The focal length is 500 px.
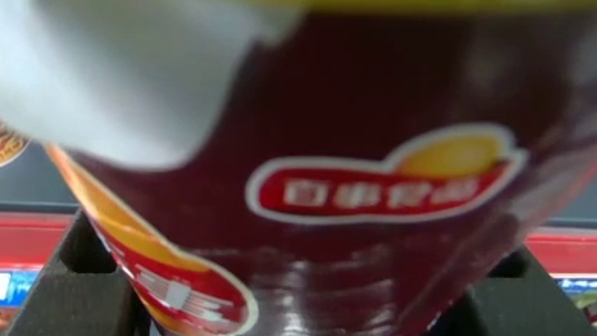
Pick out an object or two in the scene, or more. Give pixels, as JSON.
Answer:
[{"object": "can", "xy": [387, 173]}]

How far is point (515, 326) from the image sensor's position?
0.081 meters

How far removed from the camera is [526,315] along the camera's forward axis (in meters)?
0.083

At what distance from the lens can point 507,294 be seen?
0.086 meters

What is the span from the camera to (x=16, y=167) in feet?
1.029

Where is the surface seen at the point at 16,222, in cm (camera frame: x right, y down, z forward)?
(-18.1, 3.5, 30.0)

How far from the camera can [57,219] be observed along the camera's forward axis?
0.307 m

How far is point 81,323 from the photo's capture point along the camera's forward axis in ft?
0.245

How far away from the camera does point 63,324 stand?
0.242ft

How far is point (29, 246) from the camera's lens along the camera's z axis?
0.309m
